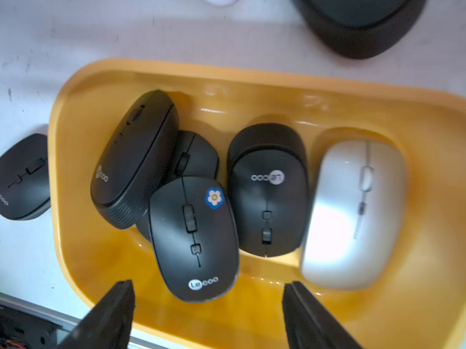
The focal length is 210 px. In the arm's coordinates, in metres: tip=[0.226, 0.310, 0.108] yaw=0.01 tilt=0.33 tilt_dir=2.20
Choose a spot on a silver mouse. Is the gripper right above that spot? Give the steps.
Silver mouse: pixel (353, 214)
Spot straight below the gripper: (230, 237)
Error right in the image ≈ 0.082 m
Error up in the image ≈ 0.015 m
Image right, in the arm's axes = (cos(yaw), sin(yaw)) = (cos(0.01), sin(0.01)) = (1.000, 0.010)
Image up, in the arm's axes = (-sin(yaw), cos(yaw)) = (-0.010, 1.000)
Move = error right × image right + error up × image up = 0.082 × (1.000, 0.010) + 0.015 × (-0.010, 1.000) = (0.082, 0.016) m
New position = tip + move = (0.226, 0.310) + (0.082, 0.016) = (0.308, 0.326) m
Distance to move = √(0.082² + 0.016²) = 0.084 m
Lined up (within 0.02 m)? 0.084 ≥ 0.02, so no
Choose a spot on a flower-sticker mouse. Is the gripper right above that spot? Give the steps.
Flower-sticker mouse: pixel (193, 237)
Spot straight below the gripper: (230, 237)
Error right in the image ≈ -0.024 m
Error up in the image ≈ 0.001 m
Image right, in the arm's axes = (cos(yaw), sin(yaw)) = (cos(0.01), sin(0.01)) = (1.000, 0.010)
Image up, in the arm's axes = (-sin(yaw), cos(yaw)) = (-0.010, 1.000)
Move = error right × image right + error up × image up = -0.024 × (1.000, 0.010) + 0.001 × (-0.010, 1.000) = (-0.024, 0.001) m
New position = tip + move = (0.226, 0.310) + (-0.024, 0.001) = (0.202, 0.311) m
Distance to move = √((-0.024)² + 0.001²) = 0.024 m
Lined up (within 0.02 m)? 0.024 ≥ 0.02, so no
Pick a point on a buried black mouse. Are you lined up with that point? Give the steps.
Buried black mouse: pixel (195, 154)
Spot straight below the gripper: (230, 237)
Error right in the image ≈ -0.029 m
Error up in the image ≈ 0.050 m
Image right, in the arm's axes = (cos(yaw), sin(yaw)) = (cos(0.01), sin(0.01)) = (1.000, 0.010)
Image up, in the arm's axes = (-sin(yaw), cos(yaw)) = (-0.010, 1.000)
Move = error right × image right + error up × image up = -0.029 × (1.000, 0.010) + 0.050 × (-0.010, 1.000) = (-0.030, 0.050) m
New position = tip + move = (0.226, 0.310) + (-0.030, 0.050) = (0.196, 0.360) m
Distance to move = √((-0.030)² + 0.050²) = 0.058 m
Lined up (within 0.02 m)? 0.058 ≥ 0.02, so no
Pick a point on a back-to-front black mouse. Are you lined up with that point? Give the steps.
Back-to-front black mouse: pixel (267, 191)
Spot straight below the gripper: (230, 237)
Error right in the image ≈ 0.024 m
Error up in the image ≈ 0.029 m
Image right, in the arm's axes = (cos(yaw), sin(yaw)) = (cos(0.01), sin(0.01)) = (1.000, 0.010)
Image up, in the arm's axes = (-sin(yaw), cos(yaw)) = (-0.010, 1.000)
Move = error right × image right + error up × image up = 0.024 × (1.000, 0.010) + 0.029 × (-0.010, 1.000) = (0.024, 0.029) m
New position = tip + move = (0.226, 0.310) + (0.024, 0.029) = (0.250, 0.339) m
Distance to move = √(0.024² + 0.029²) = 0.038 m
Lined up (within 0.02 m)? 0.038 ≥ 0.02, so no
